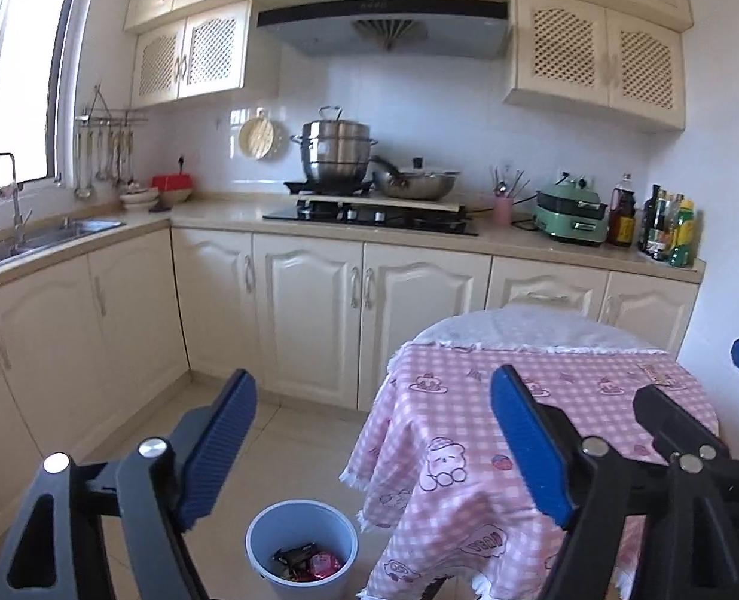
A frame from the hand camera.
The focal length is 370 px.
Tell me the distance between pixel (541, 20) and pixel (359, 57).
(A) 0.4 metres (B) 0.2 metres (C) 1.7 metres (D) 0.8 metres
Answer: (D) 0.8 metres
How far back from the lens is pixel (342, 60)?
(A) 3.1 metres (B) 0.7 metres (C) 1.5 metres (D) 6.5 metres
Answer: (C) 1.5 metres
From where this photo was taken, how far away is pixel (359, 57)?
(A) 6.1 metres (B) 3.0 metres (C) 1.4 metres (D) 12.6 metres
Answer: (C) 1.4 metres
